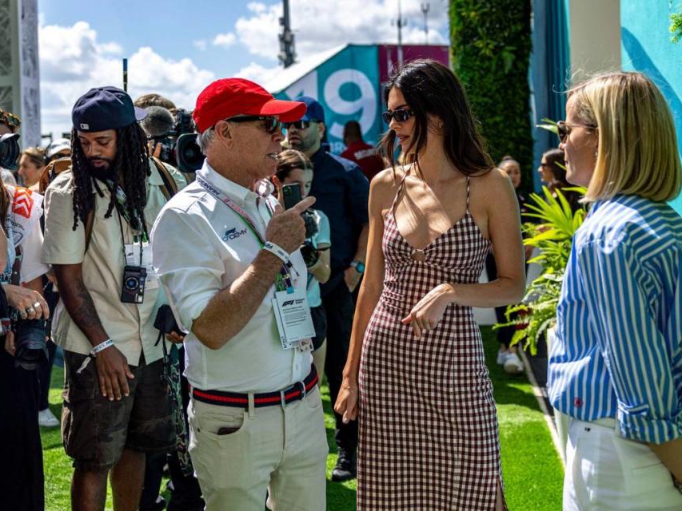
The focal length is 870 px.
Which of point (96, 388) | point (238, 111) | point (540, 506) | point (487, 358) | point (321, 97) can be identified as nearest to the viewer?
point (238, 111)

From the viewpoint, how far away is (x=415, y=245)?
3137 mm

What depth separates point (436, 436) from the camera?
125 inches

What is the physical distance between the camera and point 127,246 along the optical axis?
3650mm

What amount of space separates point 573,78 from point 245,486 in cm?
162

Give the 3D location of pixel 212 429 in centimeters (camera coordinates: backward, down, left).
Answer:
(-279, 56, 41)

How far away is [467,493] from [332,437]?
3.17 m

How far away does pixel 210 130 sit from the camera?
2.87 meters

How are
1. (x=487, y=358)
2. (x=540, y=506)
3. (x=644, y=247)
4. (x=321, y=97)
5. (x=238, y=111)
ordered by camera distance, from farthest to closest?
(x=321, y=97)
(x=487, y=358)
(x=540, y=506)
(x=238, y=111)
(x=644, y=247)

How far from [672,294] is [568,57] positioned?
764 cm

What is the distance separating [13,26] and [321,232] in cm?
705

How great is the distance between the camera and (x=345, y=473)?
5.29 meters

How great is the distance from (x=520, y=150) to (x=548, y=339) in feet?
21.8

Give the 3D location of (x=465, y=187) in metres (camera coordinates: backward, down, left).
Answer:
(-3.12, -0.24, -0.45)

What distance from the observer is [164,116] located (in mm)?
5034

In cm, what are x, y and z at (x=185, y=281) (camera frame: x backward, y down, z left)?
(-261, 8, 47)

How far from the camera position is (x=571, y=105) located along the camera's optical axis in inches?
91.5

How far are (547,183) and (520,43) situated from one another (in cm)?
389

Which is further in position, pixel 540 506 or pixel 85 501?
pixel 540 506

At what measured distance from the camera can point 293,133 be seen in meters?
5.64

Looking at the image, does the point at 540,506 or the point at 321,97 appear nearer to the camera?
the point at 540,506

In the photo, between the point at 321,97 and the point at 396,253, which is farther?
the point at 321,97

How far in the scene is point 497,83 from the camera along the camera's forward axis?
36.5 feet
